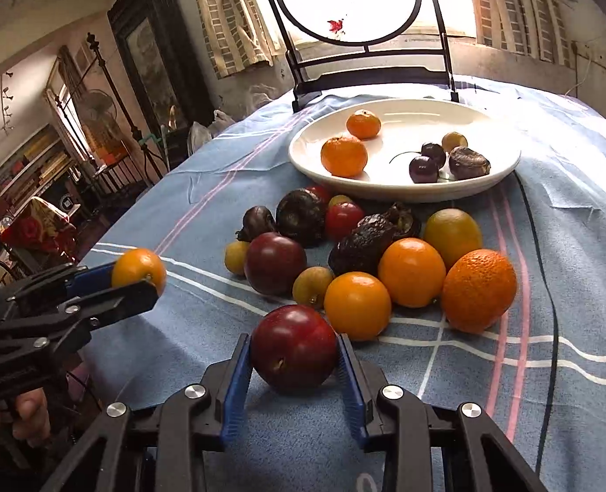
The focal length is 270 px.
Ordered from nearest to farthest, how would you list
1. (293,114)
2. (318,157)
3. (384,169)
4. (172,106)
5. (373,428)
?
(373,428)
(384,169)
(318,157)
(293,114)
(172,106)

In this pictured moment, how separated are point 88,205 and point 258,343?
4.120 meters

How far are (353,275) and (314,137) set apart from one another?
0.801ft

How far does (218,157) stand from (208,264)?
10.64 inches

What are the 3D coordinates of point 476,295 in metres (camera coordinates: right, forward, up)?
(0.080, 0.104, -0.021)

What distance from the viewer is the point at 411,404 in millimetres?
66

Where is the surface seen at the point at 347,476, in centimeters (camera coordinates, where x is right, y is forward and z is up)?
(1.9, 7.6, -9.0)

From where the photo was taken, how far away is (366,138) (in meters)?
0.318

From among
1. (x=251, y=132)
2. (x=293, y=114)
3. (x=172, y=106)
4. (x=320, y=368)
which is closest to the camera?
(x=320, y=368)

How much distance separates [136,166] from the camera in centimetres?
219.5

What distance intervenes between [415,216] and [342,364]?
0.122 meters

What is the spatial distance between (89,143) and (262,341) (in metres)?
3.535

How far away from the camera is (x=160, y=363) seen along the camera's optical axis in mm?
140

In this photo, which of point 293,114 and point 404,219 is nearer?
point 404,219

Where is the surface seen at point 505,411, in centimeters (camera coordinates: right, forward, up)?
(9.6, 8.0, -7.3)

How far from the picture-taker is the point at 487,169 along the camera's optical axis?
19.0 cm

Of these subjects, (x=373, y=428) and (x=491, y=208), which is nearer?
(x=373, y=428)

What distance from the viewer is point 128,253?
0.449ft

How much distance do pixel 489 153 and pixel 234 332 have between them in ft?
0.961

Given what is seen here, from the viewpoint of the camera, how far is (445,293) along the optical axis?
120 mm

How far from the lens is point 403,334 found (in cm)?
13.2

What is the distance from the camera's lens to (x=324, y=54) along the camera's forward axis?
1.088m

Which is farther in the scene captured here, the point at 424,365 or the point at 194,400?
the point at 424,365
